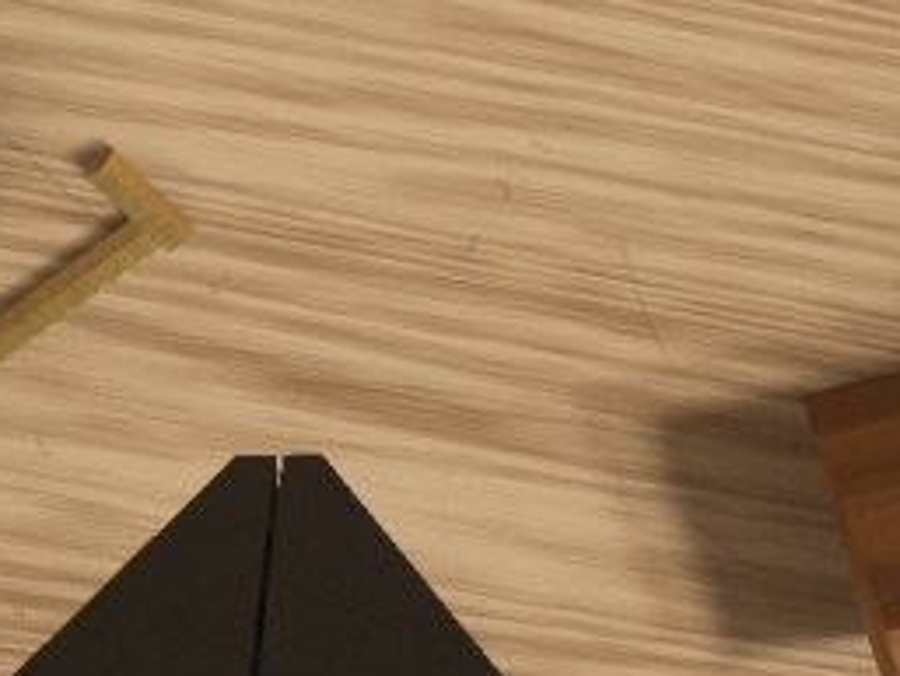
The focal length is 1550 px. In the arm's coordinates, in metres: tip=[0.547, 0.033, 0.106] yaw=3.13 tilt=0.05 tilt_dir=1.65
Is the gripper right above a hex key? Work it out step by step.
Hex key: pixel (96, 264)
Where the gripper would land: (309, 57)
Gap right in the image: about -0.030 m
Gap up in the image: about -0.028 m
Image right, in the arm's axes = (cos(yaw), sin(yaw)) = (cos(3.13), sin(3.13)) = (-1.000, 0.012)
Image up, in the arm's axes = (-sin(yaw), cos(yaw)) = (-0.012, -1.000)
Move = gap right * image right + gap up * image up = -0.030 * (-1.000, 0.012) + (-0.028) * (-0.012, -1.000) = (0.030, 0.028) m
Target = tip + move = (0.547, 0.033) + (0.030, 0.028) = (0.577, 0.061) m
Distance to move = sqrt(0.030^2 + 0.028^2) = 0.041 m
Lined up (within 0.02 m)? 0.041 >= 0.02, so no
